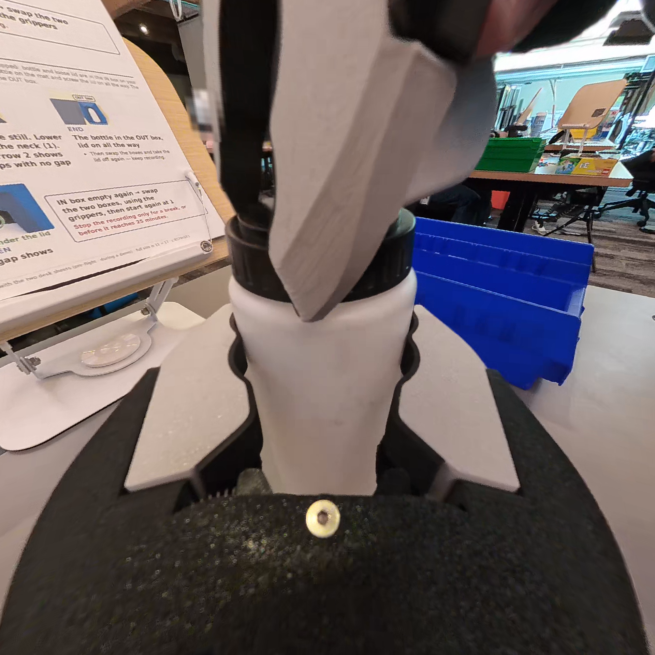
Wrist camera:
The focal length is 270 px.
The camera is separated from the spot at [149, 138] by 28.2 centimeters.
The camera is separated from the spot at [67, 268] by 21.9 centimeters.
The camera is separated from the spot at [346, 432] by 10.9 centimeters.
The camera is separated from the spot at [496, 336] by 27.5 centimeters.
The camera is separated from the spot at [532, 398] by 28.1 centimeters.
